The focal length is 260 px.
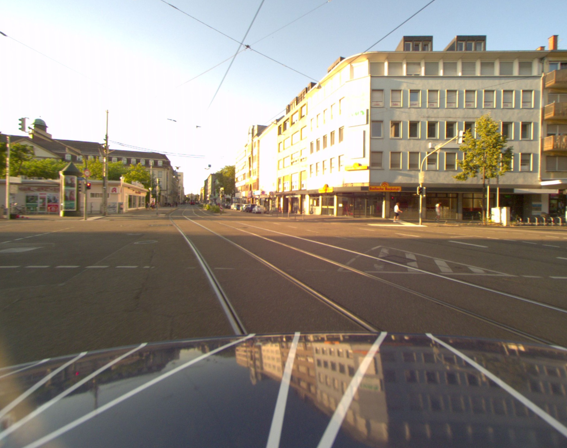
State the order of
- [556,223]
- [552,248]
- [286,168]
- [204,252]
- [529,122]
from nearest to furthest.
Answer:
[204,252] < [552,248] < [556,223] < [529,122] < [286,168]

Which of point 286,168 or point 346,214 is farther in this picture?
point 286,168

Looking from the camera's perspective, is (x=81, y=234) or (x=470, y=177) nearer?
(x=81, y=234)

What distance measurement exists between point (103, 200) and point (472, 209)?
38.9 m

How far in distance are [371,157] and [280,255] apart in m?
19.8

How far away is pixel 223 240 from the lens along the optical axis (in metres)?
11.4

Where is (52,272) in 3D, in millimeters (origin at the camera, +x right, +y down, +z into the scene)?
(-5391, 1119, 6473)

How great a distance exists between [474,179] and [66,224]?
112ft

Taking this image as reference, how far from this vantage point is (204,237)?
12365 mm

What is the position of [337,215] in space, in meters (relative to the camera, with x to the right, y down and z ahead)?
(6.16, -0.98, 27.94)

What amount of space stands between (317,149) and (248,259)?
1065 inches

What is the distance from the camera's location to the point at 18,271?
6669mm

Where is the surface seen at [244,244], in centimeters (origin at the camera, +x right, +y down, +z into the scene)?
(-149, 78, 1030)

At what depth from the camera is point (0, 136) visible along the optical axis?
23.4 metres

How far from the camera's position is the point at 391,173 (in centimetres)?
2423

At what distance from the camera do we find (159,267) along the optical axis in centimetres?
688

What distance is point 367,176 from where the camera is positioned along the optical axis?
2440 centimetres

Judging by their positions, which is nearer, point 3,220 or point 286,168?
point 3,220

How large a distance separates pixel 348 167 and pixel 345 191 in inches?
127

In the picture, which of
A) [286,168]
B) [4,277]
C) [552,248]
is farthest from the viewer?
[286,168]

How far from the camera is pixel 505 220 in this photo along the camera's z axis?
63.5 ft

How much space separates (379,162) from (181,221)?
19.0 m

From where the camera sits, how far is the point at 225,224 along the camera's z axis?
750 inches
